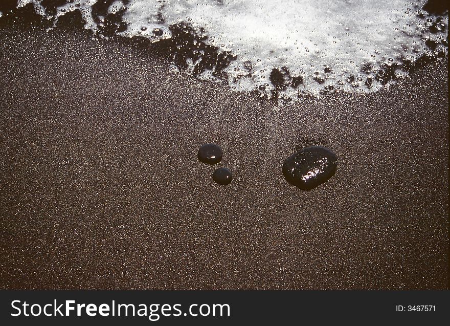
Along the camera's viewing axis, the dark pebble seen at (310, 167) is 0.672m out.
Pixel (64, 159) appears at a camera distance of 0.670m.
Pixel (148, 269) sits 0.646m from the camera.
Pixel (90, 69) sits 0.701m from the camera.
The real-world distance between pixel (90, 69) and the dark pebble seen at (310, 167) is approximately 0.346m.
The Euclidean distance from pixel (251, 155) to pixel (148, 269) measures 0.210m.
